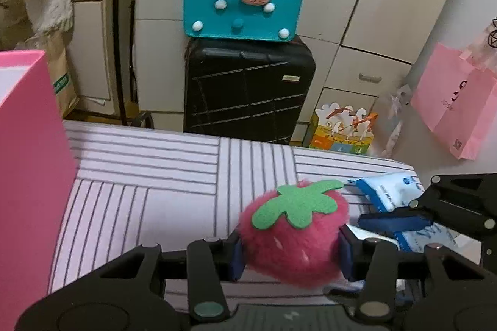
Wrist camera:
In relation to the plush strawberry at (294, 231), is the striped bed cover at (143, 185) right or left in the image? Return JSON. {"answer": "left"}
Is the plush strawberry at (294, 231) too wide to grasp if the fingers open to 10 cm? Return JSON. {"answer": false}
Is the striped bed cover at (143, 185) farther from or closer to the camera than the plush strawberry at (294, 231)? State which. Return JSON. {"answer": "farther"}
